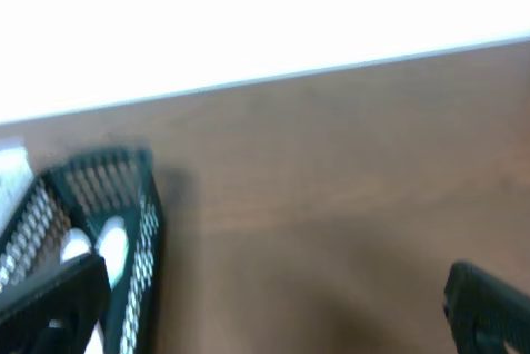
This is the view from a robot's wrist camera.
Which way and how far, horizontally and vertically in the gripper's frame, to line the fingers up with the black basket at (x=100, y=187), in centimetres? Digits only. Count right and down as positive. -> -20, 13
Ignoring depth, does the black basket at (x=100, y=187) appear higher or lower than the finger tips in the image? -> higher
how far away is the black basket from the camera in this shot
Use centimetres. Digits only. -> 41
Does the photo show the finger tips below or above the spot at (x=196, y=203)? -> below
